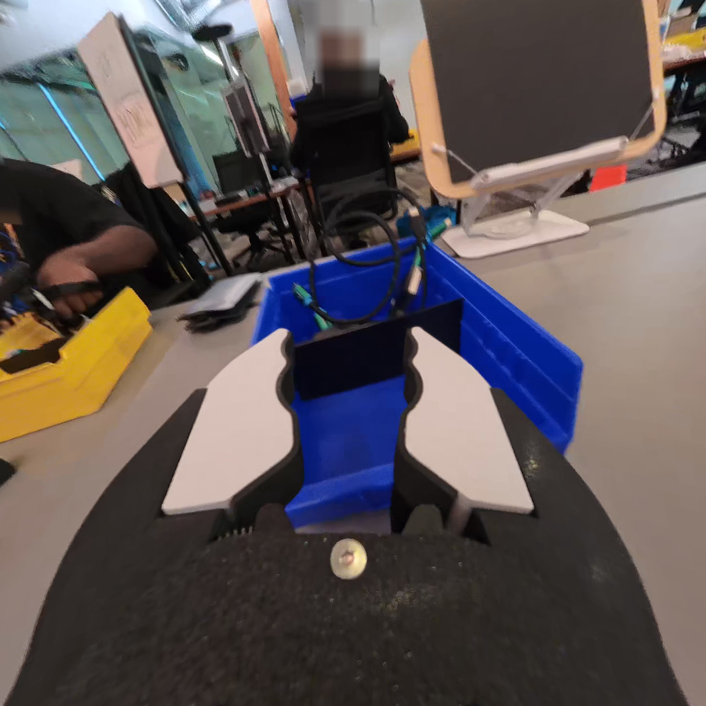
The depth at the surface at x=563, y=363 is eighteen centimetres.
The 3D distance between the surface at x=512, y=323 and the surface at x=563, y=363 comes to five centimetres.
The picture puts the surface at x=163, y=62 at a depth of four hundred sixty-nine centimetres.
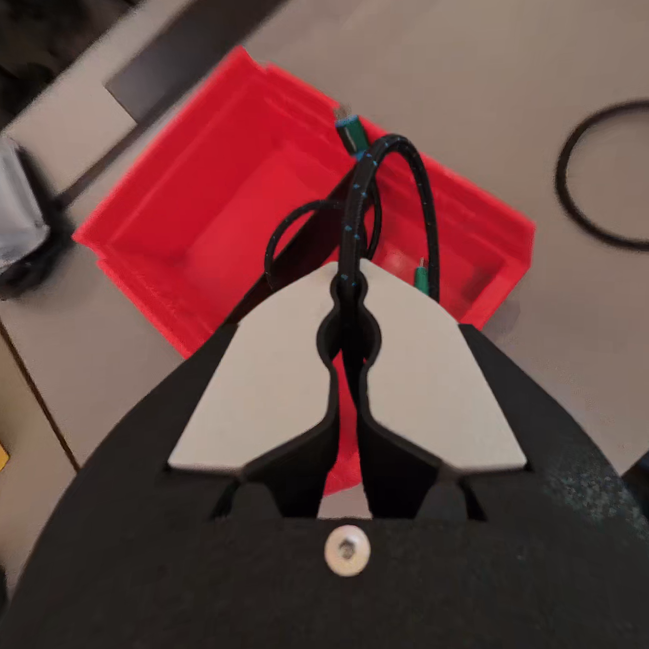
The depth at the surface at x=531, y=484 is six centimetres.
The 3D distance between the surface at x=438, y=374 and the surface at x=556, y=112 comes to thirty-seven centimetres.
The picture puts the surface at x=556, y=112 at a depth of thirty-two centimetres.
